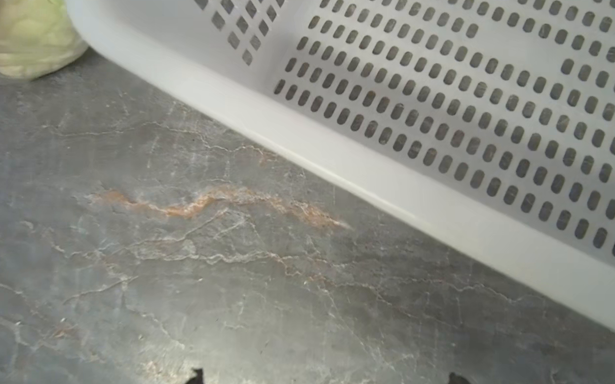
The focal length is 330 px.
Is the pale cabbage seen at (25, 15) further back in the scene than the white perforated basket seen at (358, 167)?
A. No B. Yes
B
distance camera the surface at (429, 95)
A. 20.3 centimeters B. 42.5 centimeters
A
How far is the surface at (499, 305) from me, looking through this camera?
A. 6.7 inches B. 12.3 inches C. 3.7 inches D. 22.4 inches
A
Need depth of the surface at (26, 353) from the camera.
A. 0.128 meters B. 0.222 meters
B
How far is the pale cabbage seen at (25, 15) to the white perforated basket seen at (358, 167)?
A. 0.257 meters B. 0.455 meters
A
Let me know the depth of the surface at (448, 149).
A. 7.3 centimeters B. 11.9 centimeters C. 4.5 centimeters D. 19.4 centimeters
D
